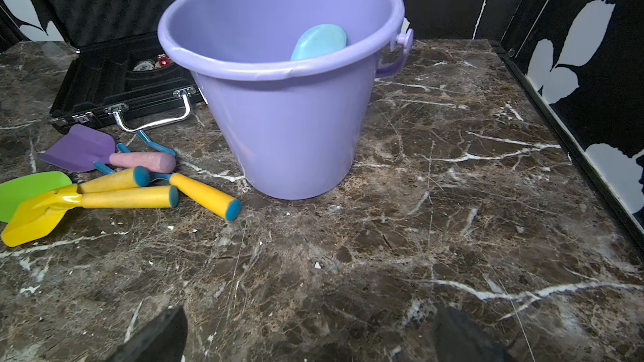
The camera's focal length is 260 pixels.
<question>The gripper tips — how far from the green spade located at [7, 201]?
A: 123 mm
B: 445 mm
C: 234 mm
D: 846 mm</question>
<answer>B</answer>
<question>Must the jaws be moved left so they line up with the yellow spade located at [40, 212]?
A: No
B: Yes</question>
<answer>B</answer>
<question>Is the gripper going to be short of the yellow spade located at [40, 212] even after moving 71 mm in the direction it points?
A: Yes
B: No</question>
<answer>A</answer>
